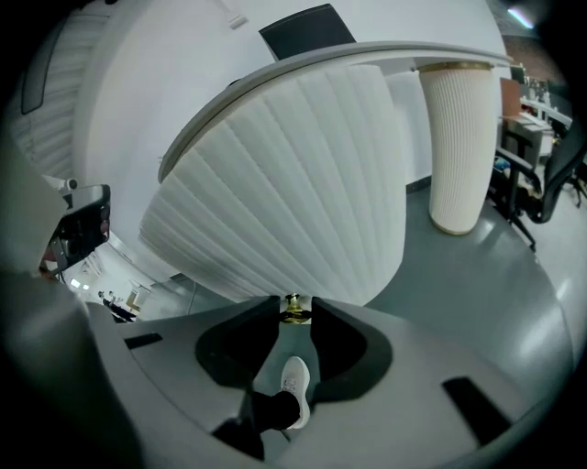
Looking through the camera, the surface at 282,338 is about sixty-two centimetres away.
The 3D distance between the surface at 297,354 and the surface at 282,338 comes to twelve centimetres.
A string stretched from the surface at 353,314 to the surface at 399,278 would measure sixty-eight centimetres.
